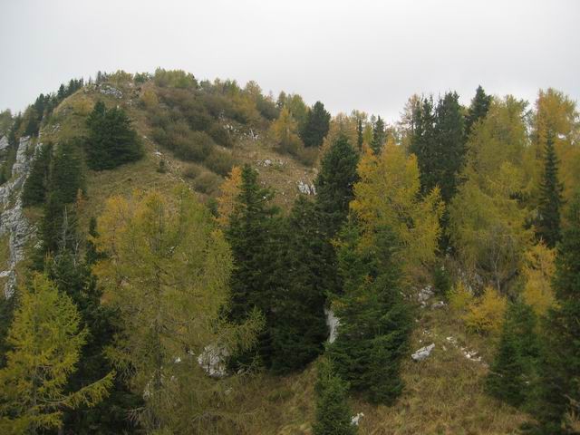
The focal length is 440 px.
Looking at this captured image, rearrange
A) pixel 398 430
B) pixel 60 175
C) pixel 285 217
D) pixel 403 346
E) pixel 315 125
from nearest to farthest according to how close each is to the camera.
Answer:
pixel 398 430 → pixel 403 346 → pixel 285 217 → pixel 60 175 → pixel 315 125

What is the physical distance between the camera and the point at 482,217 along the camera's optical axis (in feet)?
80.9

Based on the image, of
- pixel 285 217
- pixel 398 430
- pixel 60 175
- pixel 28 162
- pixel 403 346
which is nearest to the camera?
pixel 398 430

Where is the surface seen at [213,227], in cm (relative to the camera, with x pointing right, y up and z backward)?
(-574, -71, -3303)

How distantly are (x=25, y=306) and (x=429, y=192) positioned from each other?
74.7 feet

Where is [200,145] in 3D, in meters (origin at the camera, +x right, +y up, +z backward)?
(-12.47, 10.07, -61.56)

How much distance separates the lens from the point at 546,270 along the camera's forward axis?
19.5 metres

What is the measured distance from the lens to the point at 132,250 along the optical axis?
15.7m

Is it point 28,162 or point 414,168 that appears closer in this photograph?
point 414,168

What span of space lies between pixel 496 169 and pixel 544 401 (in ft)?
65.4

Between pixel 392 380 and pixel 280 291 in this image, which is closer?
pixel 392 380

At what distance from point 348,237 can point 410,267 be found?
6.25 metres

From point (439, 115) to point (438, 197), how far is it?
379 inches

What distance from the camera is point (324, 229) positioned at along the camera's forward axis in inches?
911

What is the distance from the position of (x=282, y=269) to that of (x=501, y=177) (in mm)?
13931

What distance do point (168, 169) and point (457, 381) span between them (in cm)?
4441

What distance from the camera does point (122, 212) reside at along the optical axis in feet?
108

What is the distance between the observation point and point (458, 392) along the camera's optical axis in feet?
55.0

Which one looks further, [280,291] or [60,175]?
[60,175]

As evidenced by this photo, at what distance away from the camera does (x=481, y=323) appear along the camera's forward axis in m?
19.3

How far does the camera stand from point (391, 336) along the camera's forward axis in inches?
711

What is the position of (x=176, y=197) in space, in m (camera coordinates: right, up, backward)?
(-10.41, 1.87, -40.34)

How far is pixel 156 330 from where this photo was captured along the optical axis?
15586mm
